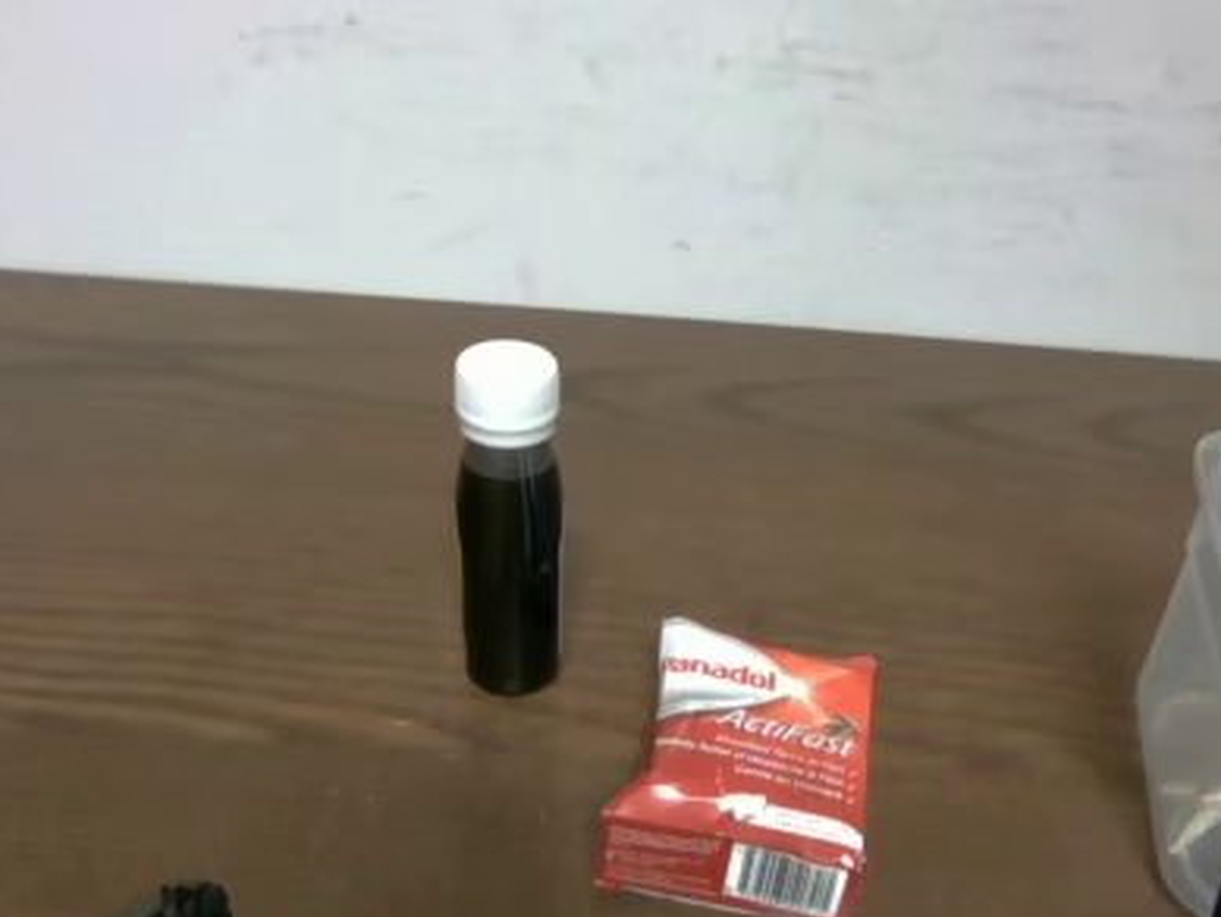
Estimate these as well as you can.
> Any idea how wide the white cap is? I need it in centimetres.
2.8
